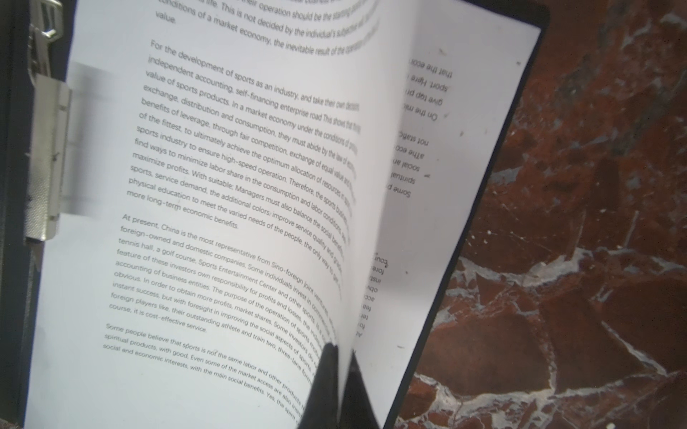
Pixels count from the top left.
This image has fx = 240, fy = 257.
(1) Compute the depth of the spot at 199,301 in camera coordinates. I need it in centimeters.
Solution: approximately 14.1 cm
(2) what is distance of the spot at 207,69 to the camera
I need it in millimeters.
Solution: approximately 120 mm
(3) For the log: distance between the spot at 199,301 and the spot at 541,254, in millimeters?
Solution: approximately 199 mm
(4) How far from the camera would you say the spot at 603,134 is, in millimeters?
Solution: approximately 127 mm
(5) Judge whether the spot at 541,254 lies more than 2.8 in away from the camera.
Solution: yes
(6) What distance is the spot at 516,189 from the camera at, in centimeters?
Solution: approximately 13.2 cm
